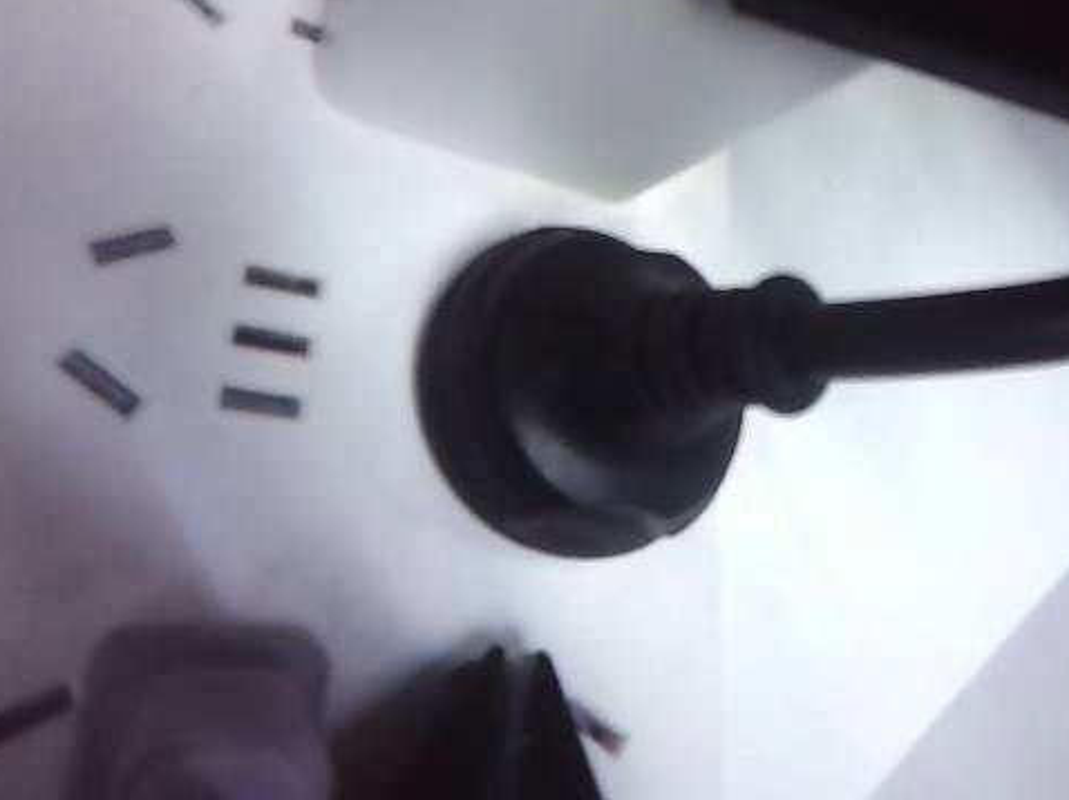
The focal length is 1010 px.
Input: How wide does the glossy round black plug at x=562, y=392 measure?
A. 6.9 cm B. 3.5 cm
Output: B.
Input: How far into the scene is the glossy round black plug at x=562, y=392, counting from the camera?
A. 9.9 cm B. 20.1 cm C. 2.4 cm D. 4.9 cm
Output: A.
